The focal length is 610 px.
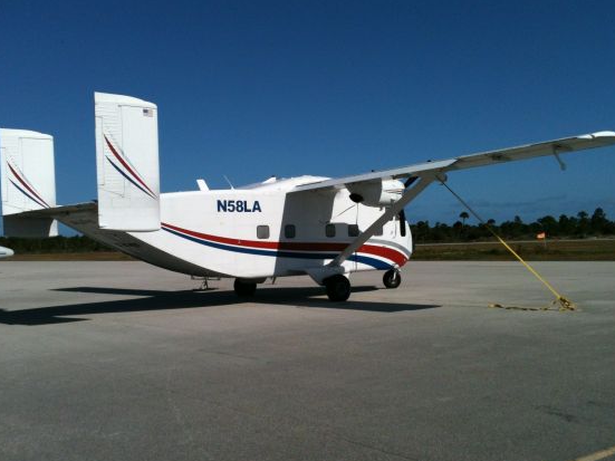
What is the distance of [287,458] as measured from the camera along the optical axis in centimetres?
462

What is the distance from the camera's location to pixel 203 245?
14.7 meters

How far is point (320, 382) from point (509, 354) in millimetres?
3083

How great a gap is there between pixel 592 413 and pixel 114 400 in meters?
4.79

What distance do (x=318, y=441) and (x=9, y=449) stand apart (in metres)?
2.55

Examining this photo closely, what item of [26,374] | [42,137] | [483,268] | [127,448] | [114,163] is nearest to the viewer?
[127,448]

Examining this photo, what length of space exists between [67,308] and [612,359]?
43.0ft

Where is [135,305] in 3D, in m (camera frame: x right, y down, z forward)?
(-4.73, 2.06, 16.54)

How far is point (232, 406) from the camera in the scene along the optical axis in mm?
6080

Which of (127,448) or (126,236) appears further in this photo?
(126,236)

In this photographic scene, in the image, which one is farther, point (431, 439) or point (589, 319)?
point (589, 319)

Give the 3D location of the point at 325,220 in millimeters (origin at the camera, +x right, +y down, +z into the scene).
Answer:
(496, -277, 17000)

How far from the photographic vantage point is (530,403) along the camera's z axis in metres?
6.08

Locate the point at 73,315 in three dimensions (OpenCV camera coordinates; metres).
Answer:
(-5.64, 2.04, 14.42)

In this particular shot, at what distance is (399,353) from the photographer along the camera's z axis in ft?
28.9

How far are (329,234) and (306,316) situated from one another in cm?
406

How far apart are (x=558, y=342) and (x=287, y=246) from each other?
26.8 ft

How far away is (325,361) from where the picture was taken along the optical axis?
27.3 feet

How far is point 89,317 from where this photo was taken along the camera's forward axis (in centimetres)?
1384

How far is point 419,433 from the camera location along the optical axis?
203 inches

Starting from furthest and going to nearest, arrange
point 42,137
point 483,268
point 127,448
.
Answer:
1. point 483,268
2. point 42,137
3. point 127,448

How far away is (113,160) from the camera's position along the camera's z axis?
11.4 metres
